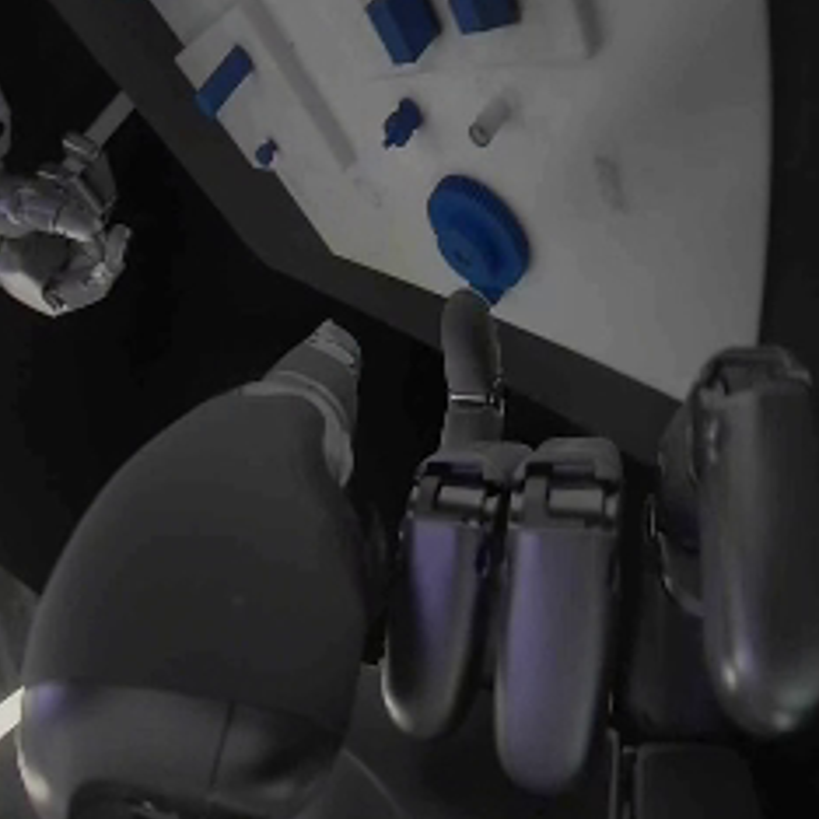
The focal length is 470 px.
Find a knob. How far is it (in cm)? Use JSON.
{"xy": [474, 232], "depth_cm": 21.5}
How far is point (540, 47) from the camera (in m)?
0.124
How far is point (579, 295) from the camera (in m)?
0.213
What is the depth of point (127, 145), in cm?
117.6
